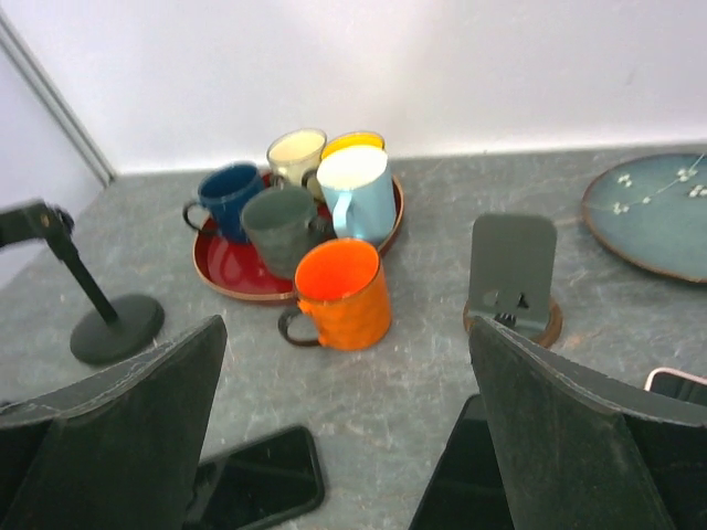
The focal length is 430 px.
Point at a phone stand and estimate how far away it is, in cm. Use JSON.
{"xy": [514, 245], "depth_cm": 36.2}
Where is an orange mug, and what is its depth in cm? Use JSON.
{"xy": [339, 276], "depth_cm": 47.4}
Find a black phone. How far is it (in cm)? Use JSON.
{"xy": [674, 383], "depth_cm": 34.6}
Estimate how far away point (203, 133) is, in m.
0.806
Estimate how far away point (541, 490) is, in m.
0.094
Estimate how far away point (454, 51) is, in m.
0.597
